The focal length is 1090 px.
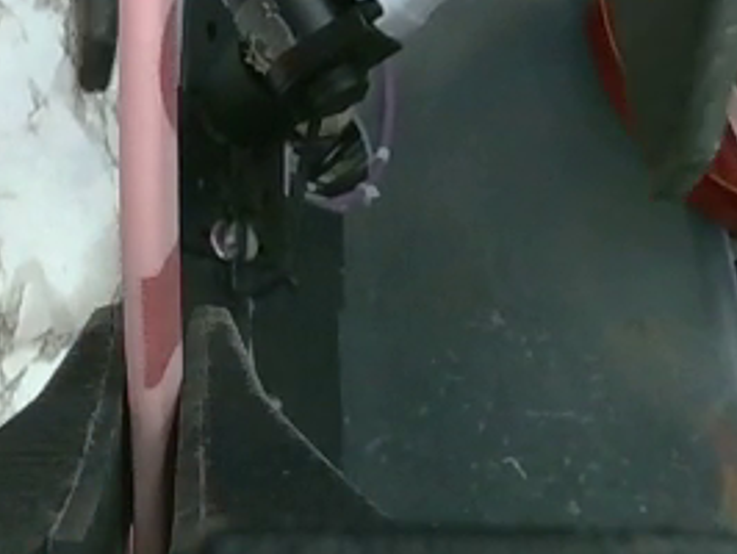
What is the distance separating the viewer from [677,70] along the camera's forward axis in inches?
6.84

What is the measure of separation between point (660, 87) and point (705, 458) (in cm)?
67.5

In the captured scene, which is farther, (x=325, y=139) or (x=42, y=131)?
(x=325, y=139)

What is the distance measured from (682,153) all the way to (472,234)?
0.586 meters

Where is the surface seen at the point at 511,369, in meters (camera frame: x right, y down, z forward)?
(0.089, 0.059, 0.727)

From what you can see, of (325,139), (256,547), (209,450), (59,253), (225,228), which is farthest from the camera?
(325,139)

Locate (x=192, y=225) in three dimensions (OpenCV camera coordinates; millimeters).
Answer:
(-101, -29, 616)

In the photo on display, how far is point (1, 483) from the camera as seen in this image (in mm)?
85

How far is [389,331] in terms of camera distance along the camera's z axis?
67.8cm

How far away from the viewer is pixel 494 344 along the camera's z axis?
72.7 cm

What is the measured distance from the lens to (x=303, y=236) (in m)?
0.665

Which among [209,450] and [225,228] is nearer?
[209,450]

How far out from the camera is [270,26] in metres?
0.554

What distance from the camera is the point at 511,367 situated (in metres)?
0.728

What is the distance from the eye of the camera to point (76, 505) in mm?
82

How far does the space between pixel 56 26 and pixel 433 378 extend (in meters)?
0.312

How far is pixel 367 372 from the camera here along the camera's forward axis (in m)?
0.654

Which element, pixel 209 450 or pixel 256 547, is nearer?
pixel 256 547

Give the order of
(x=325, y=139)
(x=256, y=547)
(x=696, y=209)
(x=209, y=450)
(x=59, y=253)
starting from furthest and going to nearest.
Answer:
(x=696, y=209), (x=325, y=139), (x=59, y=253), (x=209, y=450), (x=256, y=547)

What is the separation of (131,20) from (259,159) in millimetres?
565

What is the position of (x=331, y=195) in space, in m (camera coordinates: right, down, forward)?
(-0.025, -0.052, 0.690)

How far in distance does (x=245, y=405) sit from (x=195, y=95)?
539mm

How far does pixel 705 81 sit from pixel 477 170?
621 millimetres
